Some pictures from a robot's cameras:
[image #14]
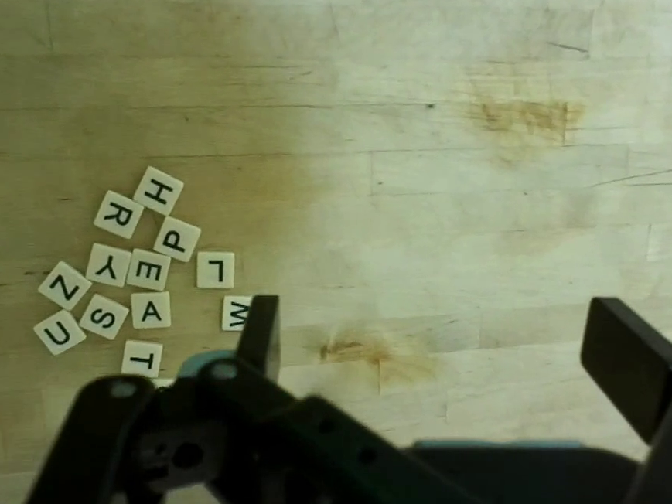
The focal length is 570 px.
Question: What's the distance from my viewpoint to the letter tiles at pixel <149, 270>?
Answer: 28.4 cm

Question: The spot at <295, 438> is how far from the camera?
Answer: 8.7 cm

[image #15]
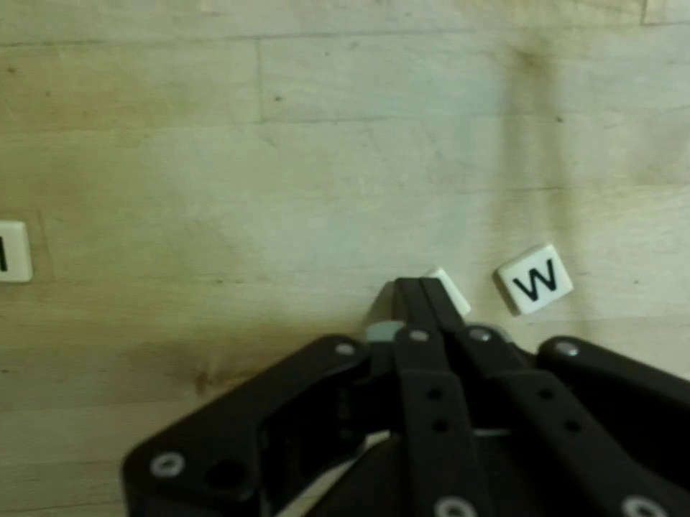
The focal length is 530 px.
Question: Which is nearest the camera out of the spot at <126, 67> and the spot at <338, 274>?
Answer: the spot at <126, 67>

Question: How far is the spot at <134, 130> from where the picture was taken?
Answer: 15.1 cm

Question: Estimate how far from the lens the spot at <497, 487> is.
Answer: 8.4 cm

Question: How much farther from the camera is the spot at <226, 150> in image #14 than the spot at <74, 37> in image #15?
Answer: 14.1 cm

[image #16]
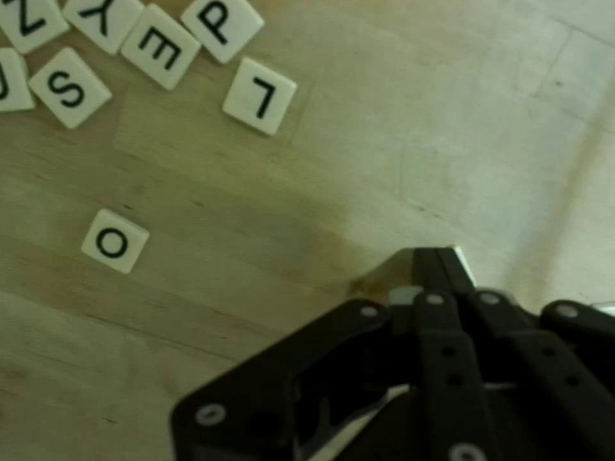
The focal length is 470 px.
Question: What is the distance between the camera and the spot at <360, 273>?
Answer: 17.7 cm

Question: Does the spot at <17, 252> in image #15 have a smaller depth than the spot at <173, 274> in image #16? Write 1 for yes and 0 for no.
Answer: 1

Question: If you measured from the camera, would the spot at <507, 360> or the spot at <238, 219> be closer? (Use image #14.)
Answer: the spot at <238, 219>

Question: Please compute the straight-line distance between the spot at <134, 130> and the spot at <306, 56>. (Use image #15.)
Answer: 5.4 cm

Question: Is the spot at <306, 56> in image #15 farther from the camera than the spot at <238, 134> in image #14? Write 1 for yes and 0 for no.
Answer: 0

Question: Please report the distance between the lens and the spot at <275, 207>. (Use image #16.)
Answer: 17.0 cm

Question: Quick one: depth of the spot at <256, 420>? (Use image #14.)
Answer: 9.3 cm

